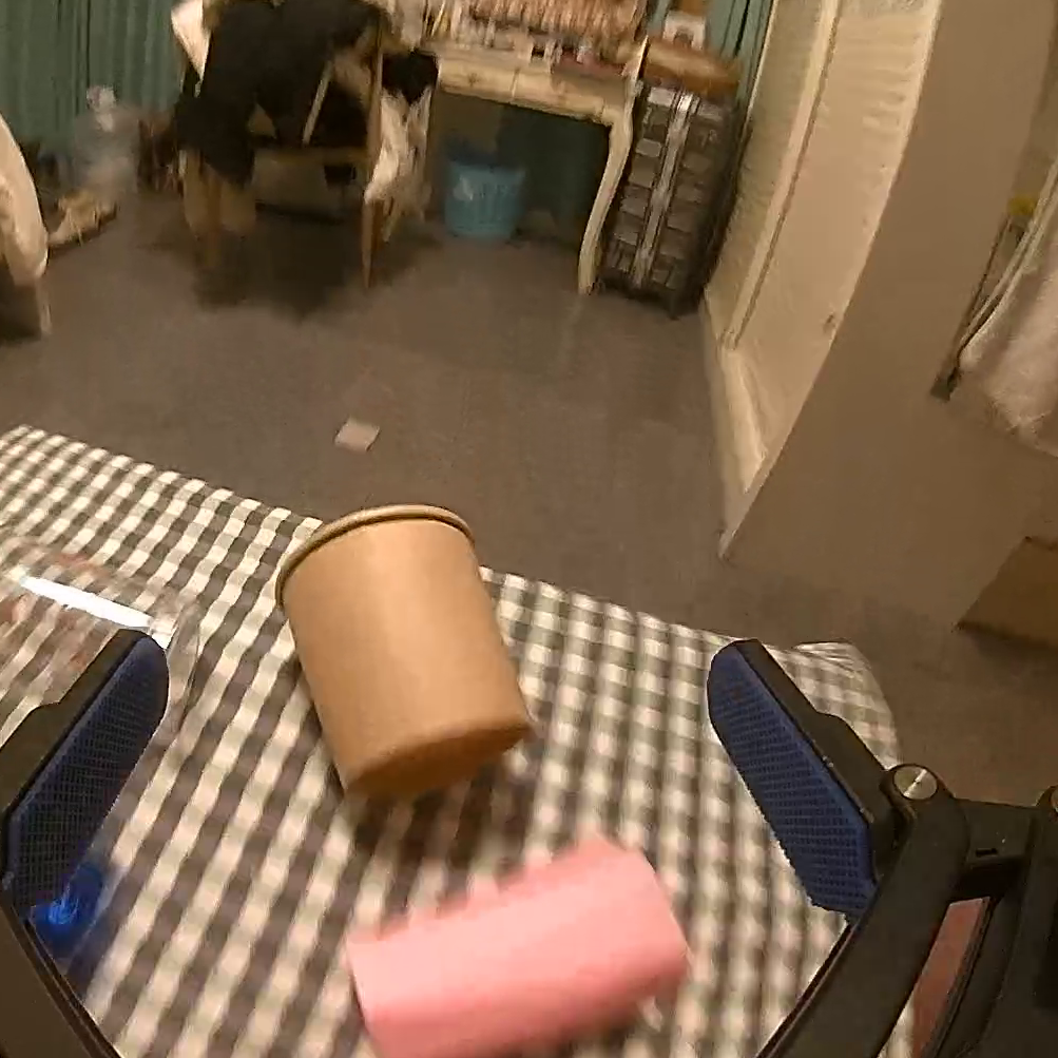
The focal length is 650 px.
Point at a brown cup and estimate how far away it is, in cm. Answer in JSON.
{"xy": [405, 651], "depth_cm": 20.9}
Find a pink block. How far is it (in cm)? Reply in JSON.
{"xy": [516, 957], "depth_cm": 14.3}
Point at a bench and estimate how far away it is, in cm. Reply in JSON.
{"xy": [231, 851], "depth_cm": 20.3}
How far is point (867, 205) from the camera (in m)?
0.862
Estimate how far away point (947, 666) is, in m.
0.945
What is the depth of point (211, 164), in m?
1.425
